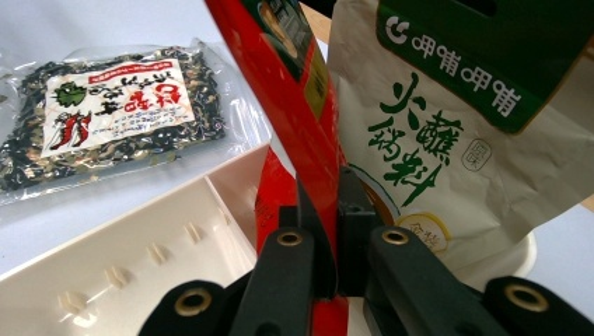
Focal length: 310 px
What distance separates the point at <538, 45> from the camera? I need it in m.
0.088 m.

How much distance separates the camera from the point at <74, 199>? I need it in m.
0.226 m.

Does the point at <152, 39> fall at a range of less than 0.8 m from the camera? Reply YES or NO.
YES.

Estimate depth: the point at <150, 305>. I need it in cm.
18.4 cm.

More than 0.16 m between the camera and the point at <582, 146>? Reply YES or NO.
NO.

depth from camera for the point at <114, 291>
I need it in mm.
186 mm.

